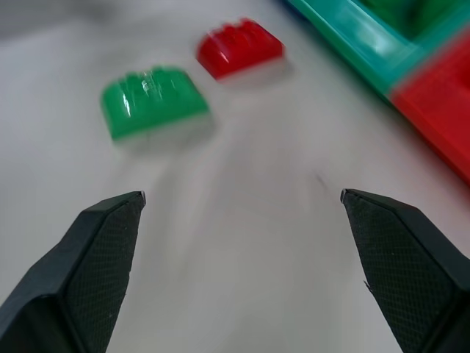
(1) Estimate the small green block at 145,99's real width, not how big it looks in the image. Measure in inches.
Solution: 1.4 inches
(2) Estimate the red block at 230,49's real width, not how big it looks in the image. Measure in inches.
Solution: 1.4 inches
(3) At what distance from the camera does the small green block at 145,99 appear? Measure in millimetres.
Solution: 170 millimetres
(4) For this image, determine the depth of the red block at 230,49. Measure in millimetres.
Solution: 207 millimetres
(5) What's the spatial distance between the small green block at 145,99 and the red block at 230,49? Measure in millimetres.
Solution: 76 millimetres
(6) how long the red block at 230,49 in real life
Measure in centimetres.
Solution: 5.7 centimetres
